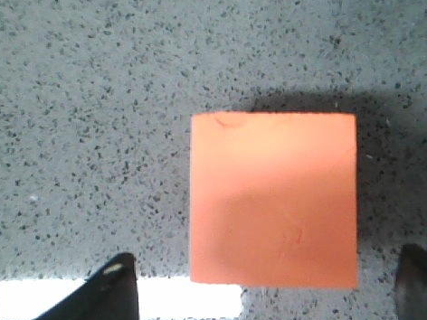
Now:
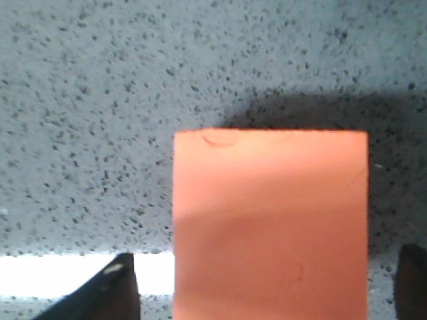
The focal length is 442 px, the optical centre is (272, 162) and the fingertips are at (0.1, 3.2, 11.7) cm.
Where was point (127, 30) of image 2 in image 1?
[147, 37]
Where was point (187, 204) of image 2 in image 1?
[202, 178]
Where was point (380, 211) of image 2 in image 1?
[371, 197]
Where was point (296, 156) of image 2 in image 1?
[293, 132]
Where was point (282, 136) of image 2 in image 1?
[283, 118]
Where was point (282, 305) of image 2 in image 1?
[283, 263]
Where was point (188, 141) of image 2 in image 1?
[203, 122]
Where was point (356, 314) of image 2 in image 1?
[346, 270]
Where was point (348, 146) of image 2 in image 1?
[340, 126]
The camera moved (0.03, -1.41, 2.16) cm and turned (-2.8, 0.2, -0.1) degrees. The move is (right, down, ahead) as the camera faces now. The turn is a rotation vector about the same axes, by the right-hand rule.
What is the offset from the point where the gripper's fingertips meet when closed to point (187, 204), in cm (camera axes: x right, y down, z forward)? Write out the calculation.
Same point in image 1: (202, 178)
Lens distortion: small
With the camera's turn undone = (202, 178) rotated by (2.8, -0.2, 0.1) degrees = (200, 156)
Disparity in y = 156 - 204 = -48 px
Pixels from centre = 156 - 162 = -6 px
Depth = (focal length * move down - pixels from centre * move ahead) / disparity = (442 * (-1.41) - (-6) * 2.16) / (-48) = (-623.22 - (-12.96)) / (-48) = -610.26 / (-48) = 12.7 cm
Right of the camera = (x - centre x) * depth / focal length = (187 - 272) * 12.7 / 442 = -2.4 cm
Down from the camera = (y - centre y) * depth / focal length = (204 - 162) * 12.7 / 442 = 1.2 cm
From the fingertips = (right, down, depth) - fingertips = (-2.4, 1.2, 12.7) - (0.1, 3.2, 11.7) = (-2.5, -2.0, 1.0) cm
Would the fingertips close on that exact spot? no
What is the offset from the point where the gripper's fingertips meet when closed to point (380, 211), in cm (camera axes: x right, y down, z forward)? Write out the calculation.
Same point in image 1: (371, 197)
Lens distortion: small
With the camera's turn undone = (371, 197) rotated by (2.8, -0.2, 0.1) degrees = (369, 175)
Disparity in y = 175 - 211 = -36 px
Pixels from centre = 175 - 162 = 13 px
Depth = (focal length * move down - pixels from centre * move ahead) / disparity = (442 * (-1.41) - 13 * 2.16) / (-36) = (-623.22 - 28.08) / (-36) = -651.3 / (-36) = 18.1 cm
Right of the camera = (x - centre x) * depth / focal length = (380 - 272) * 18.1 / 442 = 4.4 cm
Down from the camera = (y - centre y) * depth / focal length = (211 - 162) * 18.1 / 442 = 2.0 cm
From the fingertips = (right, down, depth) - fingertips = (4.4, 2.0, 18.1) - (0.1, 3.2, 11.7) = (4.3, -1.2, 6.4) cm
Would the fingertips close on that exact spot? no
